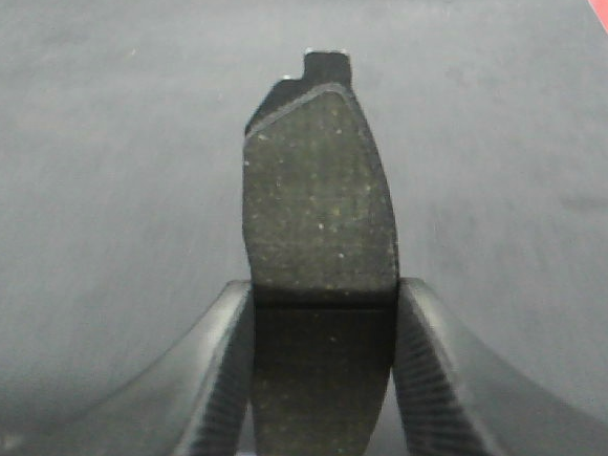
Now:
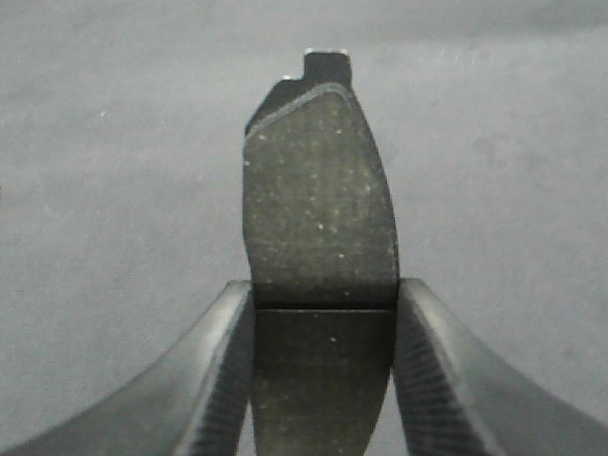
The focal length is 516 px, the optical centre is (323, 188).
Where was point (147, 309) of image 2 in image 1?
[183, 183]
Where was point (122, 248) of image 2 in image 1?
[159, 145]
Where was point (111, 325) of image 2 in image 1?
[156, 194]
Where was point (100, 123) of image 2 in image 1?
[131, 58]
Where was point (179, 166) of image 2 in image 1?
[202, 88]
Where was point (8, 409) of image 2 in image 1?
[78, 247]
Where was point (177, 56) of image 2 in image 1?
[195, 8]
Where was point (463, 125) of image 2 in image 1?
[438, 58]
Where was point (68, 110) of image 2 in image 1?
[103, 49]
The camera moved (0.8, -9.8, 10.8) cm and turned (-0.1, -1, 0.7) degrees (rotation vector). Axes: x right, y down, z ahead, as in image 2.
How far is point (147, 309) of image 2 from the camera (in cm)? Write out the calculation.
In image 1: (183, 183)
Lens distortion: small
Corrected for the turn = (183, 183) rotated by (0.1, 1, -0.7) degrees = (193, 184)
Parallax in y = 184 − 309 = -125 px
Pixels from centre = 184 − 188 = -4 px
Depth = (focal length × move down − pixels from centre × move ahead) / parallax = (516 × (-9.8) − (-4) × 10.8) / (-125) = (-5056.8 − (-43.2)) / (-125) = -5013.6 / (-125) = 40.1 cm
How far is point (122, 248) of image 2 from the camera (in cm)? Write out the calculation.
In image 1: (159, 145)
Lens distortion: small
Corrected for the turn = (159, 145) rotated by (0.1, 1, -0.7) degrees = (168, 146)
Parallax in y = 146 − 248 = -102 px
Pixels from centre = 146 − 188 = -42 px
Depth = (focal length × move down − pixels from centre × move ahead) / parallax = (516 × (-9.8) − (-42) × 10.8) / (-102) = (-5056.8 − (-453.6)) / (-102) = -4603.2 / (-102) = 45.1 cm
